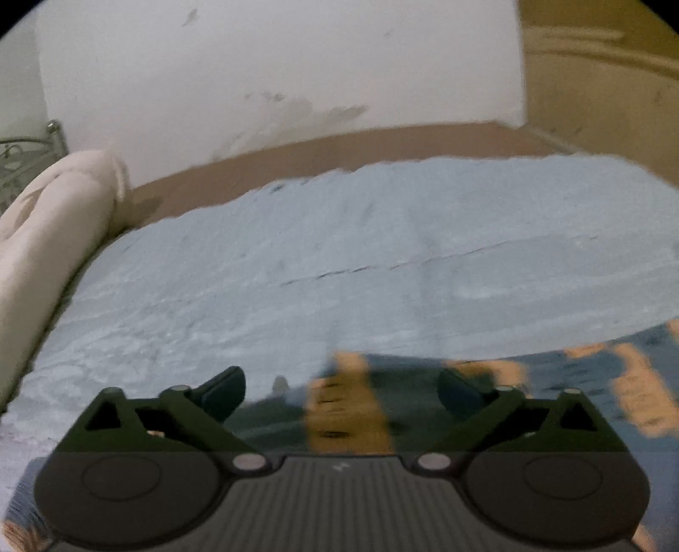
**Quick one: depth of the point at (x=426, y=436)?**
approx. 6.0 inches

**Between the point at (x=474, y=434) and the point at (x=512, y=244), which is nearer the lens?**
the point at (x=474, y=434)

**is the point at (x=338, y=309) behind the point at (x=296, y=172) depth-wise
Answer yes or no.**
no

**distance camera the point at (x=400, y=236)**
approx. 13.5 inches

**Judge whether the point at (x=223, y=530) lies more than 3.5 inches away from the camera. Answer yes or no.**
no

**Now find how far the point at (x=223, y=530) is from the point at (x=474, y=434).**
approx. 2.5 inches

